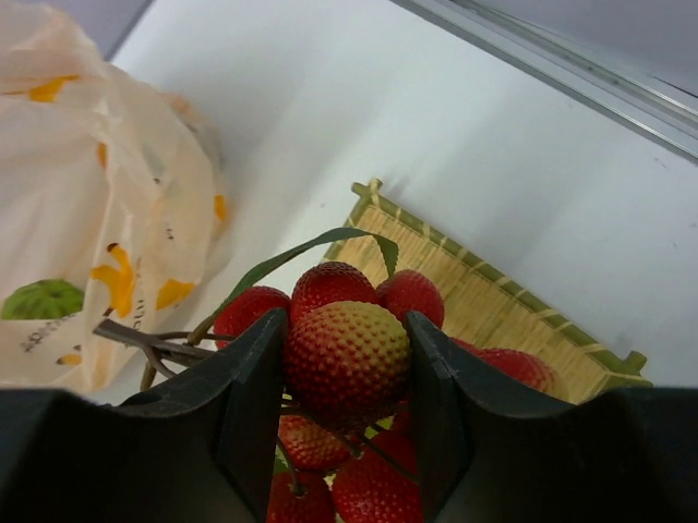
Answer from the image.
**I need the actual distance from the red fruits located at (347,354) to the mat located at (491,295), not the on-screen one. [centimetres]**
19.4 centimetres.

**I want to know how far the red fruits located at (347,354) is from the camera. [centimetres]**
11.2 centimetres.

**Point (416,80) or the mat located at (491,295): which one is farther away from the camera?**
Point (416,80).

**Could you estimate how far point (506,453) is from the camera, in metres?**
0.053 metres.

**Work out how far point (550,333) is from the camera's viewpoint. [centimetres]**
26.2 centimetres.

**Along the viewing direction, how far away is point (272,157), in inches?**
15.1 inches.

